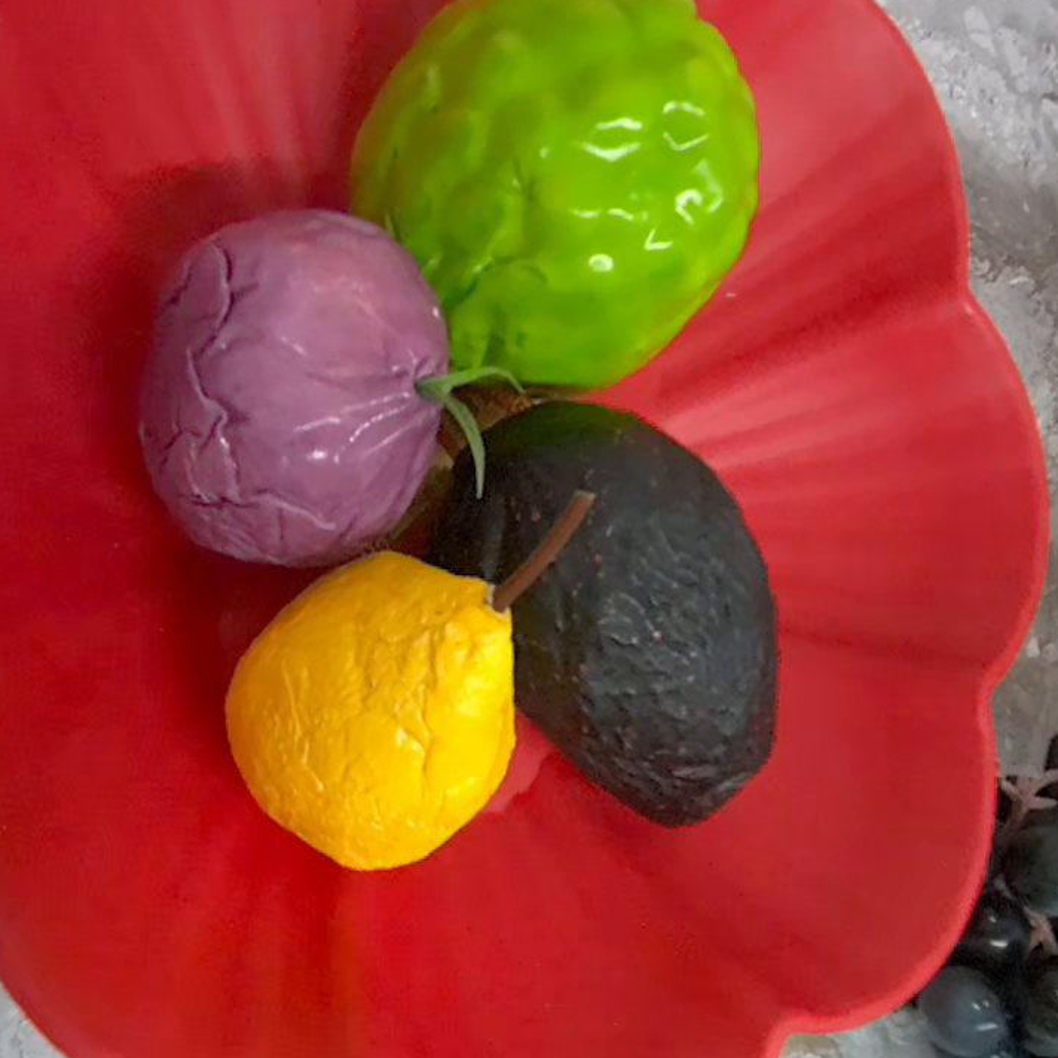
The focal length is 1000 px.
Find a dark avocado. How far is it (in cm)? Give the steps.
Pixel: (644, 632)
Opposite edges: (516, 415), (736, 789)
Size in the image = sqrt((736 - 516)^2 + (789 - 415)^2) = 434 px
Actual size: about 8.2 cm
Depth = focal length * actual size / size in the image = 1000 * 8.2 / 434 = 18.9 cm
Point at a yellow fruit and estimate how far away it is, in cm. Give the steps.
Pixel: (367, 706)
Opposite edges: (274, 817), (489, 602)
Size in the image = sqrt((489 - 274)^2 + (817 - 602)^2) = 304 px
Actual size: about 5.2 cm
Depth = focal length * actual size / size in the image = 1000 * 5.2 / 304 = 17.1 cm
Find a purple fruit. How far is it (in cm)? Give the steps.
Pixel: (297, 358)
Opposite edges: (147, 357), (438, 416)
Size in the image = sqrt((438 - 147)^2 + (416 - 357)^2) = 297 px
Actual size: about 5.0 cm
Depth = focal length * actual size / size in the image = 1000 * 5.0 / 297 = 16.8 cm
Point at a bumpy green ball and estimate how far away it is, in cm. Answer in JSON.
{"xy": [555, 155], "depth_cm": 16.7}
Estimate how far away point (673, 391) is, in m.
0.252
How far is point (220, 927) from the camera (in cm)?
17.2
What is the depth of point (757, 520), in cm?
25.3
